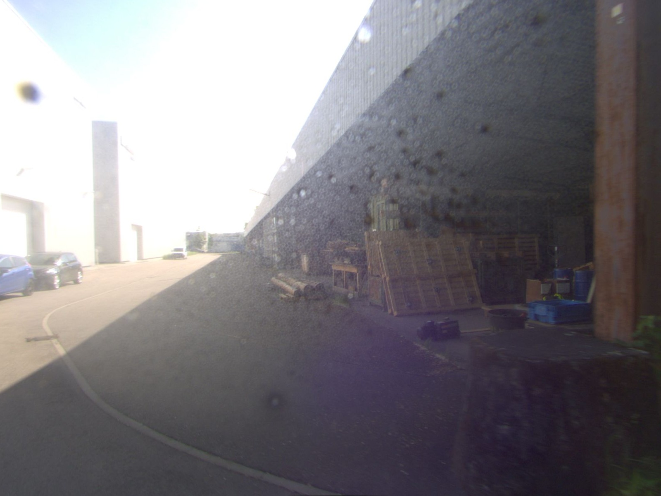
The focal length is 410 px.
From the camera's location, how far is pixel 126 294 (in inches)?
561

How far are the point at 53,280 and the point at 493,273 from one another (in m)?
16.7

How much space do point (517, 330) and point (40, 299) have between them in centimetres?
1424

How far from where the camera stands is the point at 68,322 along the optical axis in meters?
9.32

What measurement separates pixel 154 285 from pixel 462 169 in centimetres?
1494

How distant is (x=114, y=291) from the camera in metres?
15.9

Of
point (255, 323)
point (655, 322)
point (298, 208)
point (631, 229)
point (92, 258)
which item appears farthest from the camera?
point (298, 208)

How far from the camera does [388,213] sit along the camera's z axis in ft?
34.6

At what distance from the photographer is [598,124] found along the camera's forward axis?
2.87 m

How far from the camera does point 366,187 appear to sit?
26.0m

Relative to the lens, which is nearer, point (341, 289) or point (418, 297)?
point (418, 297)

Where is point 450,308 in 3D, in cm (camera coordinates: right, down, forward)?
(242, 115, 805)

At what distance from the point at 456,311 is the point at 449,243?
143cm

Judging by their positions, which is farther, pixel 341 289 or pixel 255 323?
pixel 341 289

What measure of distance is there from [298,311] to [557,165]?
571 inches

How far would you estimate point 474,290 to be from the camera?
845 centimetres

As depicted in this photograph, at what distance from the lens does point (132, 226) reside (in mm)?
48187

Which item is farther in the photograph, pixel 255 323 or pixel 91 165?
pixel 91 165

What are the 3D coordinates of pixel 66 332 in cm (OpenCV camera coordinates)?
(-525, 163, 813)

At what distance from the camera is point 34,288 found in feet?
48.9

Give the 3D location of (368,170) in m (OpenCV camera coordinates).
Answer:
(2.03, -3.93, 21.58)

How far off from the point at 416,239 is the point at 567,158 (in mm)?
11590

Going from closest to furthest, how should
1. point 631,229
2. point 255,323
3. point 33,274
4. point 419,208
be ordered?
point 631,229 → point 255,323 → point 419,208 → point 33,274
